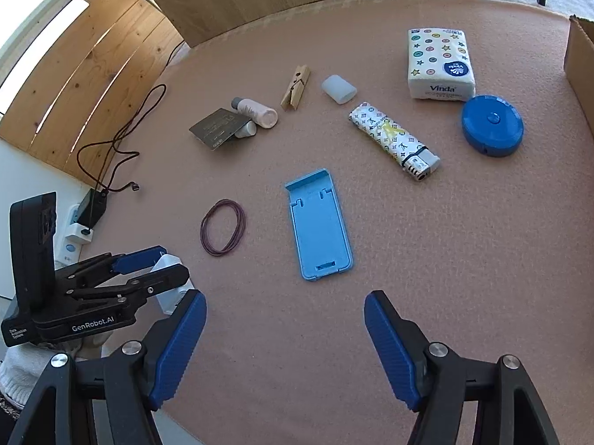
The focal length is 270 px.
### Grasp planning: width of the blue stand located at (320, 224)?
1.5 inches

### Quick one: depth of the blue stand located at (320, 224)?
7.5 inches

